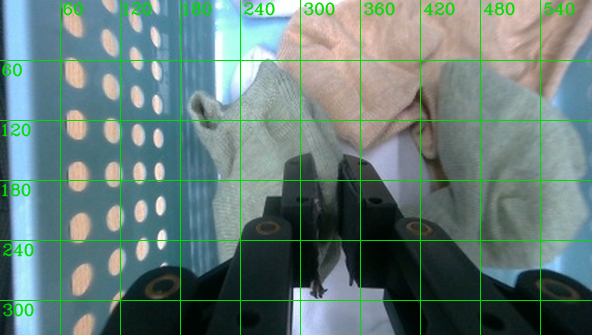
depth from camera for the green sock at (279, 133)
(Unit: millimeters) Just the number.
101
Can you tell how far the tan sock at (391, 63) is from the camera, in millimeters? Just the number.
140
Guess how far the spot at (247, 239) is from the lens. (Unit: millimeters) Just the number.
68
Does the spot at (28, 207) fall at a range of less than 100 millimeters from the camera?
Yes
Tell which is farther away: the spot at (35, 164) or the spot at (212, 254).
spot at (212, 254)
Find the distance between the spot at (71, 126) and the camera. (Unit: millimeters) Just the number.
86
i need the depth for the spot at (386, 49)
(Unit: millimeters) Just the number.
141
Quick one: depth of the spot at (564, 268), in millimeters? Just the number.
147
